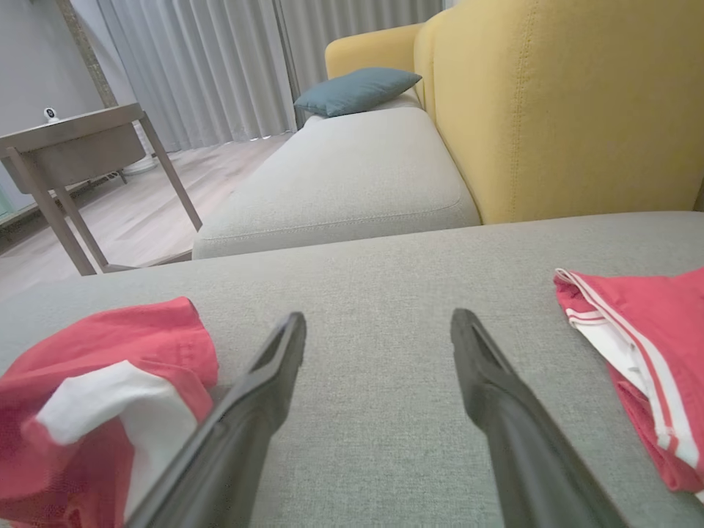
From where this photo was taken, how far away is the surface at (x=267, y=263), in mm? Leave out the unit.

458

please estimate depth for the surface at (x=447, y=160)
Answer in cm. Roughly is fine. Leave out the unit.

84

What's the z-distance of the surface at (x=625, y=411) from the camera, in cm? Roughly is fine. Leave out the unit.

20

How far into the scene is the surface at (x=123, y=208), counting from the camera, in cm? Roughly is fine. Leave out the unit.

237

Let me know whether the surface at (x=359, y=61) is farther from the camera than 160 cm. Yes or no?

Yes

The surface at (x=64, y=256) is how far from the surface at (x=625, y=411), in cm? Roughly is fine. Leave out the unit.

226

